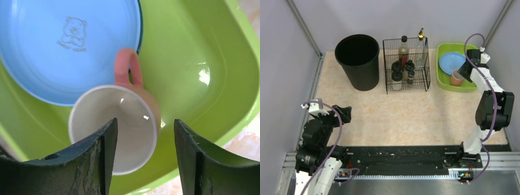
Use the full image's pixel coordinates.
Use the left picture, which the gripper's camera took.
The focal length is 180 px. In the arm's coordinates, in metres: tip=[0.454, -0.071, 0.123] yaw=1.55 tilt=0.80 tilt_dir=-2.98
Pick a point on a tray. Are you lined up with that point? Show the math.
Tray: at (205, 53)
Spot straight below the gripper: (159, 106)
Gap right in the picture ≈ 0.059 m
Gap up in the picture ≈ 0.073 m
Picture right, in the arm's axes = (cos(yaw), sin(yaw)) = (cos(1.55), sin(1.55)) = (0.021, 1.000)
Picture up, in the arm's axes = (-sin(yaw), cos(yaw)) = (-1.000, 0.021)
Move = gap right × picture right + gap up × picture up = 0.059 × (0.021, 1.000) + 0.073 × (-1.000, 0.021) = (-0.072, 0.061) m
New position = tip + move = (0.454, -0.071) + (-0.072, 0.061) = (0.382, -0.010) m
Length of the move = √((-0.072)² + 0.061²) = 0.094 m
Lined up (within 0.02 m)? 0.094 ≥ 0.02, so no
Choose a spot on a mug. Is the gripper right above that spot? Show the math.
Mug: at (133, 131)
Spot straight below the gripper: (159, 106)
Gap right in the picture ≈ -0.028 m
Gap up in the picture ≈ -0.027 m
Picture right, in the arm's axes = (cos(yaw), sin(yaw)) = (cos(1.55), sin(1.55)) = (0.021, 1.000)
Picture up, in the arm's axes = (-sin(yaw), cos(yaw)) = (-1.000, 0.021)
Move = gap right × picture right + gap up × picture up = -0.028 × (0.021, 1.000) + (-0.027) × (-1.000, 0.021) = (0.026, -0.029) m
New position = tip + move = (0.454, -0.071) + (0.026, -0.029) = (0.480, -0.100) m
Length of the move = √(0.026² + (-0.029)²) = 0.039 m
Lined up (within 0.02 m)? 0.039 ≥ 0.02, so no
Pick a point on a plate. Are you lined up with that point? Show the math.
Plate: at (59, 44)
Spot straight below the gripper: (159, 106)
Gap right in the picture ≈ -0.142 m
Gap up in the picture ≈ 0.087 m
Picture right, in the arm's axes = (cos(yaw), sin(yaw)) = (cos(1.55), sin(1.55)) = (0.021, 1.000)
Picture up, in the arm's axes = (-sin(yaw), cos(yaw)) = (-1.000, 0.021)
Move = gap right × picture right + gap up × picture up = -0.142 × (0.021, 1.000) + 0.087 × (-1.000, 0.021) = (-0.090, -0.140) m
New position = tip + move = (0.454, -0.071) + (-0.090, -0.140) = (0.364, -0.211) m
Length of the move = √((-0.090)² + (-0.140)²) = 0.166 m
Lined up (within 0.02 m)? 0.166 ≥ 0.02, so no
